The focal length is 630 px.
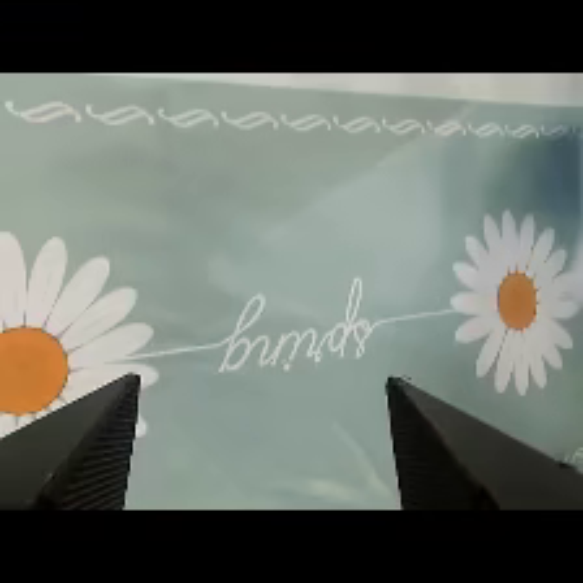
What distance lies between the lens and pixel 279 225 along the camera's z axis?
33.8 centimetres

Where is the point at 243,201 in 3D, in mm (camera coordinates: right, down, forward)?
(-15, -52, 328)

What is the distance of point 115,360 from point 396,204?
19.2 cm

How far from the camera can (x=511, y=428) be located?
1.362ft

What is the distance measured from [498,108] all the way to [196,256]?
24.6 cm

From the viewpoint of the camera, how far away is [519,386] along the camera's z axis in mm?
421

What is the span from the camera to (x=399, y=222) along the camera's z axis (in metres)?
0.378

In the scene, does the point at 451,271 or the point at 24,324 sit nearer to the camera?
the point at 24,324

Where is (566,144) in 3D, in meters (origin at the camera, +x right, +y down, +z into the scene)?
(0.215, -0.115, 0.456)

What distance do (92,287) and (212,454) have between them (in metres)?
0.101

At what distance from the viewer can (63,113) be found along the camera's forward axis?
0.940ft

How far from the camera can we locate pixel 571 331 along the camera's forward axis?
44.9cm

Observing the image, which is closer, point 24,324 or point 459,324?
point 24,324

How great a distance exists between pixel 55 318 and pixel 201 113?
127 mm

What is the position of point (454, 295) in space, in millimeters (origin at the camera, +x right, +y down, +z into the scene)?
(116, -4, 396)

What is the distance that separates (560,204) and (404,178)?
0.145m

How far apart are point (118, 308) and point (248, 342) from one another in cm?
7.0

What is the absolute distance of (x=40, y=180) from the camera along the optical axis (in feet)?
0.918

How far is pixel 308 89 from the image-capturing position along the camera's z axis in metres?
0.351

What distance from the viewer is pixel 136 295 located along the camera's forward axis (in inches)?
11.75
